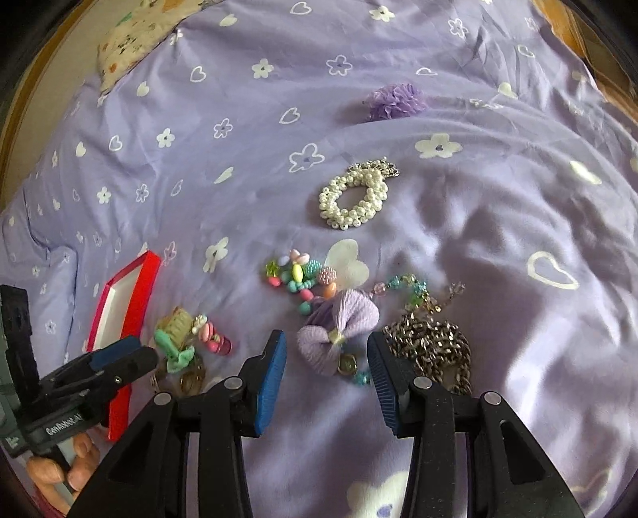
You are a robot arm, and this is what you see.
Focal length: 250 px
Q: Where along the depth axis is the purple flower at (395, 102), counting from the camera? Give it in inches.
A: 8.7 inches.
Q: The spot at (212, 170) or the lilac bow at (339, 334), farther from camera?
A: The spot at (212, 170).
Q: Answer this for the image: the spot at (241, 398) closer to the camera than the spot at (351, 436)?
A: Yes.
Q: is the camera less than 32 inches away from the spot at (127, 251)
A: Yes.
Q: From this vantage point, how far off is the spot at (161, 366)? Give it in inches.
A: 7.9 inches.
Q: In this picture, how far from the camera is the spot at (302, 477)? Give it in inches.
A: 3.8 inches.
